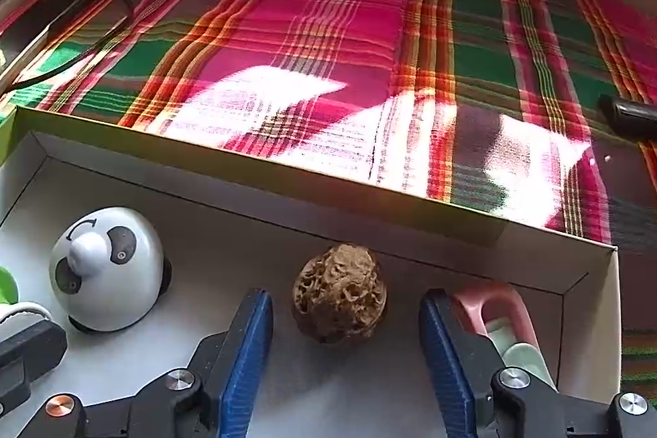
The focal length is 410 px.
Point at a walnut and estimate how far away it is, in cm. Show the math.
Pixel: (338, 292)
Edges: (339, 244), (339, 341)
Span in the image = 341 - 244 = 97 px
True span: about 2.6 cm
Distance from the camera = focal length * true span / span in the image = 410 * 2.6 / 97 = 11.0 cm
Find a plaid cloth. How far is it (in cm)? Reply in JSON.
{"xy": [436, 74], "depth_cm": 20.5}
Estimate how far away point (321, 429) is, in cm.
10.7
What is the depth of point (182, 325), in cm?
12.4
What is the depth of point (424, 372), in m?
0.117
